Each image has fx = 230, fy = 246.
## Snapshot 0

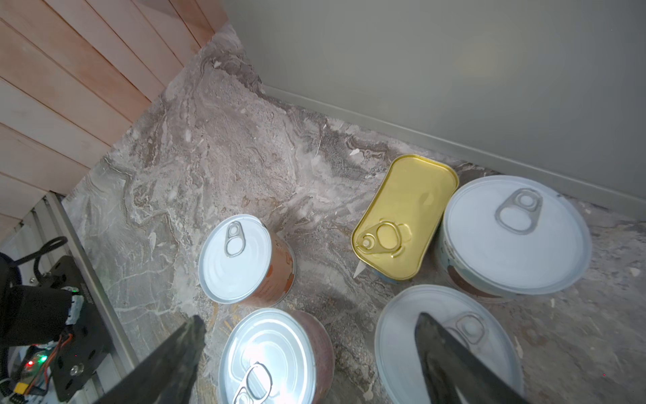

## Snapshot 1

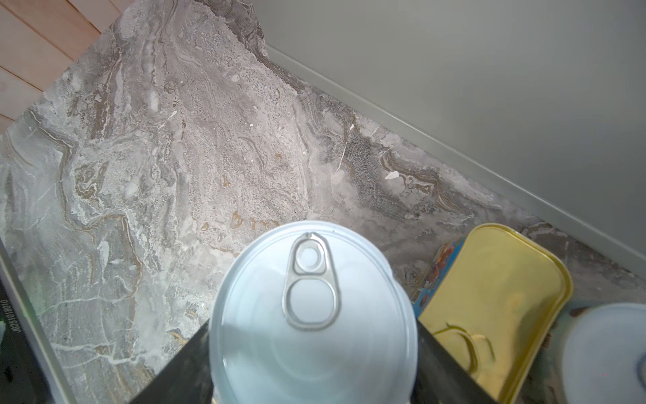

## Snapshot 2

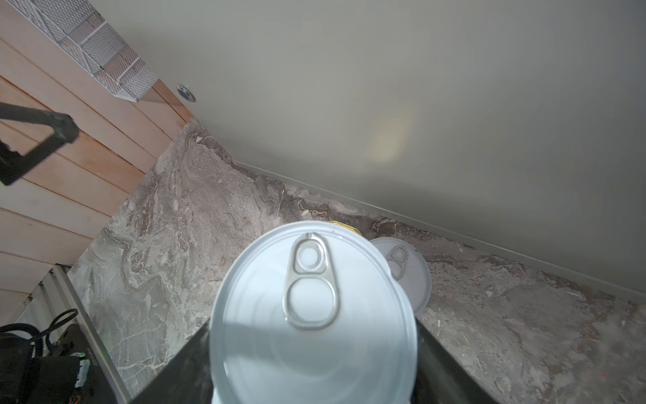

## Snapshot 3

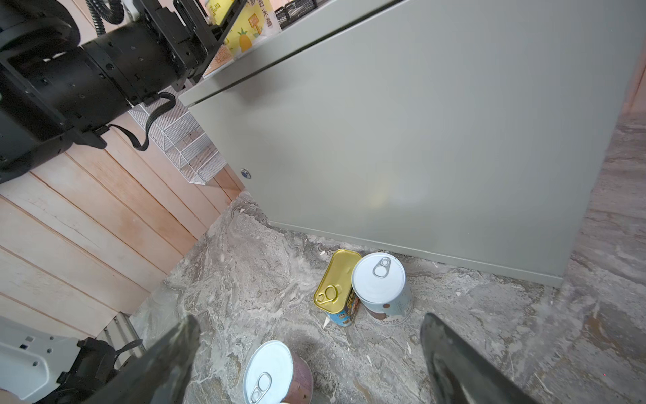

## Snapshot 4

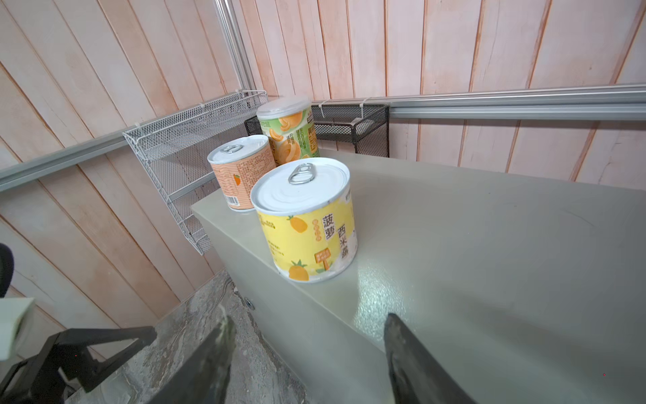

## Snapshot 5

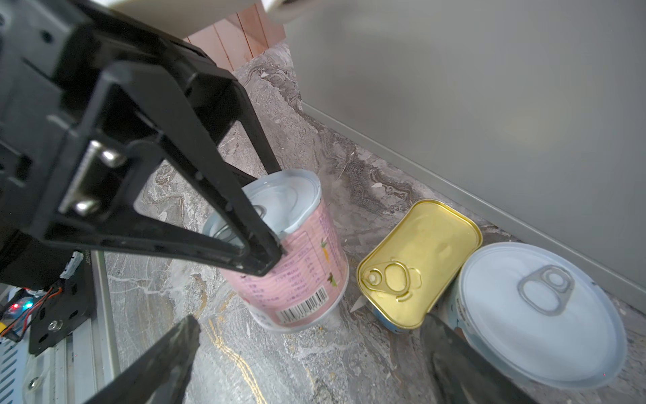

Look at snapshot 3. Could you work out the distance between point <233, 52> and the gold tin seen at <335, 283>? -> 0.337 meters
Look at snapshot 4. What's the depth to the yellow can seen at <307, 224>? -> 0.142 meters
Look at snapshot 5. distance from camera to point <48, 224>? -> 0.069 meters
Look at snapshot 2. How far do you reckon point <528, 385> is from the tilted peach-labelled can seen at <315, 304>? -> 0.249 meters
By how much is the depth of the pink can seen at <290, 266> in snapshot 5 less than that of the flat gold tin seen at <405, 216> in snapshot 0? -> 0.077 meters
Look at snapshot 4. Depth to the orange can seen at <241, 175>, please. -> 0.247 meters
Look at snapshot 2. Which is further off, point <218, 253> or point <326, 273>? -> Point <218, 253>
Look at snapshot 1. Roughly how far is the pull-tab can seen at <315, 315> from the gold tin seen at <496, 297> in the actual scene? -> 0.118 meters
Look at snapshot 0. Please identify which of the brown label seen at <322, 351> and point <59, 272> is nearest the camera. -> The brown label seen at <322, 351>
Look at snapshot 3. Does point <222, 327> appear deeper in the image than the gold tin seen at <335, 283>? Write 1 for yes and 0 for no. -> 1
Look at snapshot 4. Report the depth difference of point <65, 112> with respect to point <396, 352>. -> 0.369 meters
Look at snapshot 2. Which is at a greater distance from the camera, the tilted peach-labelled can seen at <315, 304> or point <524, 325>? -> Point <524, 325>
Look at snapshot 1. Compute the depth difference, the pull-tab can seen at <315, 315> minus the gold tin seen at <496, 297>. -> -0.049 meters
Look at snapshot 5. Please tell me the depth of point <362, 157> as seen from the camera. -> 0.310 meters
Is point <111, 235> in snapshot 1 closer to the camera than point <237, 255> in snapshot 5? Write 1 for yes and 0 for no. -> 0
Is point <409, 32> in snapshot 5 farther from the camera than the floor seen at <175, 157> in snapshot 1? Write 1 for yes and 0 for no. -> 0
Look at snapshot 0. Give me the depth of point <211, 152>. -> 0.368 meters
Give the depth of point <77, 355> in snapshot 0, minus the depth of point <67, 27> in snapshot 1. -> -0.098 meters
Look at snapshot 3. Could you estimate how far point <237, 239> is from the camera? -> 0.652 meters
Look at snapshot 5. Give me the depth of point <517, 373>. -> 0.123 meters
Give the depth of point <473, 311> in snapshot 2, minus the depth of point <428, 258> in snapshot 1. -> 0.046 meters
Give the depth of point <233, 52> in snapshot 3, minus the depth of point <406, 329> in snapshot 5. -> 0.134 meters
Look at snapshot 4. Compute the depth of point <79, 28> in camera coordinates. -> 0.441 meters
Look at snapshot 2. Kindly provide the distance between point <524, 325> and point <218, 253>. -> 0.395 meters
